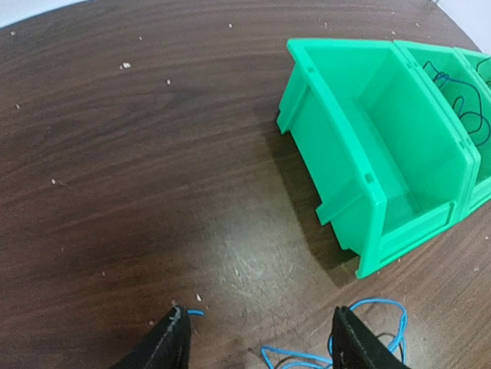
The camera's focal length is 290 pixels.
- Forward gap along the gripper's axis between gripper tips and the green plastic end bin seen at (392, 175)?
a) 7 inches
b) 25 inches
c) 13 inches
- a
- Is the gripper to the left of the green plastic end bin seen at (392, 175) in the image?
a) Yes
b) No
- a
